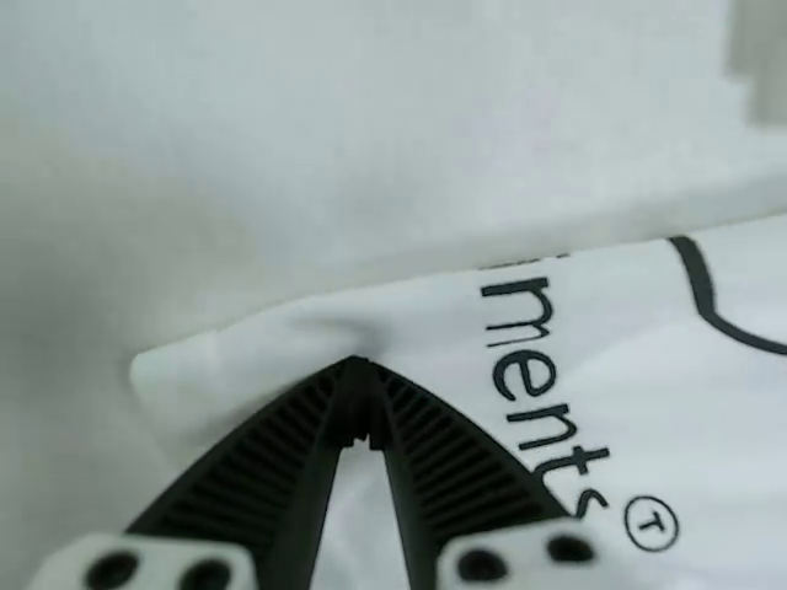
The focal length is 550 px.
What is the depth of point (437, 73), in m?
0.099
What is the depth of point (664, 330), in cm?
13.3
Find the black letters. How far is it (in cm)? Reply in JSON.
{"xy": [528, 381], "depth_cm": 13.6}
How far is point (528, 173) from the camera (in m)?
0.106
